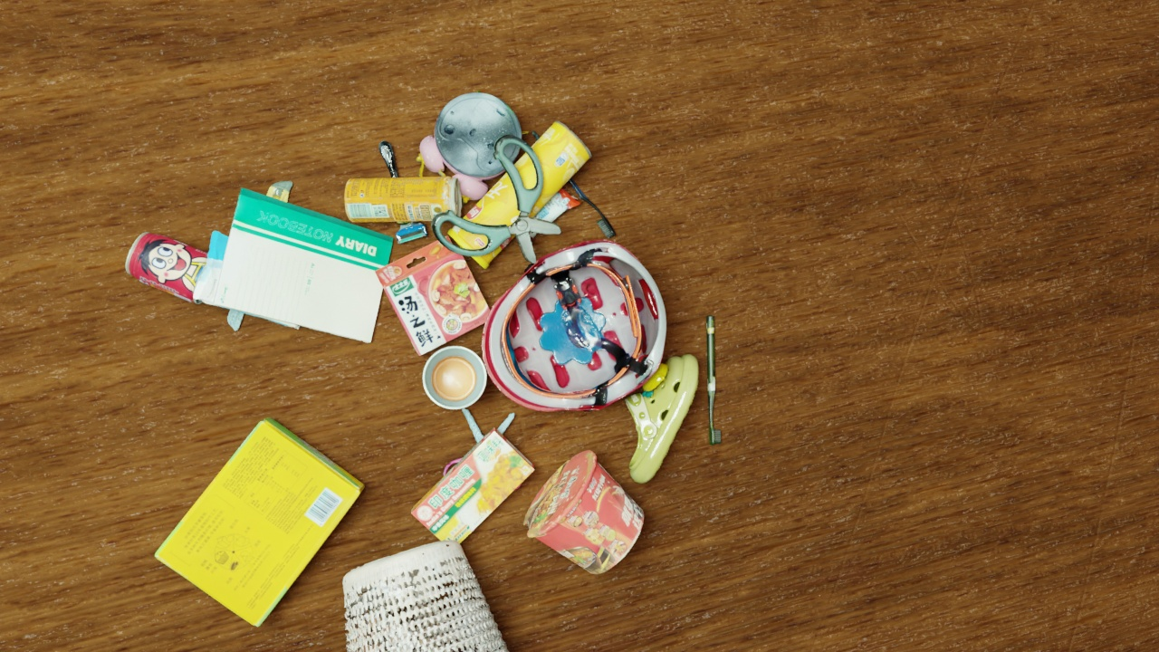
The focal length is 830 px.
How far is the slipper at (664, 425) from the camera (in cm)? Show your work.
Edges: (694, 356), (632, 480)
Actual size across the view ≈ 18.9 cm
Apparent size = √((694 − 632)² + (480 − 356)²) = 139 px
Depth = focal length × actual size / apparent size = 830 × 18.9 / 139 = 112.9 cm
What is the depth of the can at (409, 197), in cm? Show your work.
Edges: (343, 201), (461, 198)
Actual size across the view ≈ 15.5 cm
Apparent size = √((461 − 343)² + (201 − 198)²) = 118 px
Depth = focal length × actual size / apparent size = 830 × 15.5 / 118 = 109.0 cm
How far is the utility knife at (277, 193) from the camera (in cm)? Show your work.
Edges: (277, 181), (282, 325)
Actual size across the view ≈ 19.2 cm
Apparent size = √((282 − 277)² + (325 − 181)²) = 144 px
Depth = focal length × actual size / apparent size = 830 × 19.2 / 144 = 110.7 cm
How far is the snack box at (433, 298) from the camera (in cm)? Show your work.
Edges: (412, 252), (457, 337)
Actual size across the view ≈ 12.9 cm
Apparent size = √((457 − 412)² + (337 − 252)²) = 96 px
Depth = focal length × actual size / apparent size = 830 × 12.9 / 96 = 111.5 cm
